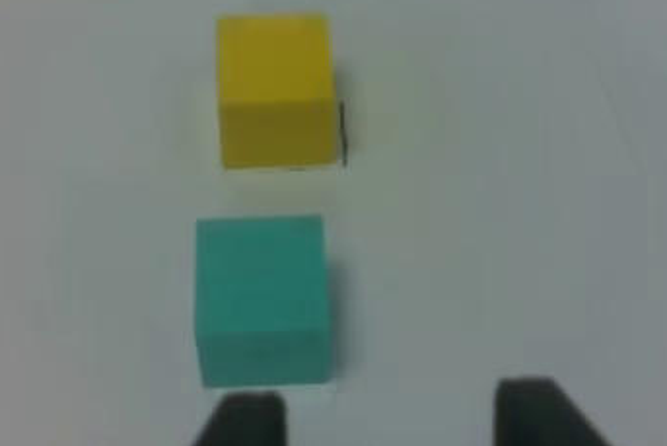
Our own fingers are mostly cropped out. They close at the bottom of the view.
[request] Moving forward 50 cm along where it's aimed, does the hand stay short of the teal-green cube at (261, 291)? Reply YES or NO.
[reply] NO
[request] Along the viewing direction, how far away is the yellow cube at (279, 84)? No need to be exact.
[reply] 41 cm
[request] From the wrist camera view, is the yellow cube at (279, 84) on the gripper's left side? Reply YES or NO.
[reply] YES
